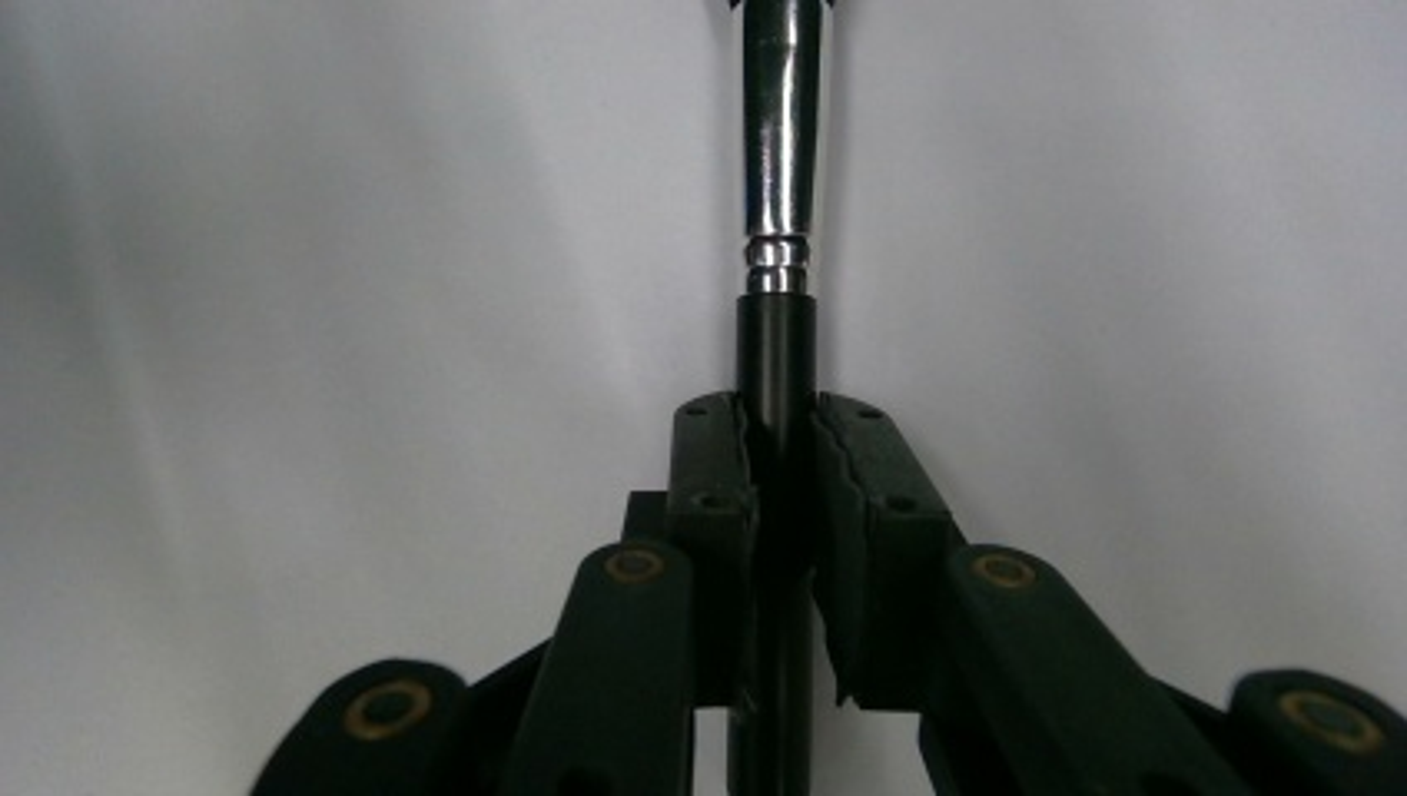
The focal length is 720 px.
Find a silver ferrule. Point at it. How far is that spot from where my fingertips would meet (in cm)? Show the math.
Where the fingertips would meet: pixel (759, 440), depth ~ 11.2 cm
Silver ferrule: pixel (784, 247), depth ~ 9.5 cm
Forward = object depth - fingertip depth = 9.5 - 11.2 = -1.7 cm
Right of the fingertips ~ 0.2 cm
Down from the fingertips ~ -2.6 cm
Total distance = sqrt(forward**2 + right**2 + down**2) = sqrt((-1.7)**2 + 0.2**2 + (-2.6)**2) = 3.1 cm
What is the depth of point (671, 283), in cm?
11.9
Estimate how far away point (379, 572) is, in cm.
11.7
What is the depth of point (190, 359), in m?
0.123
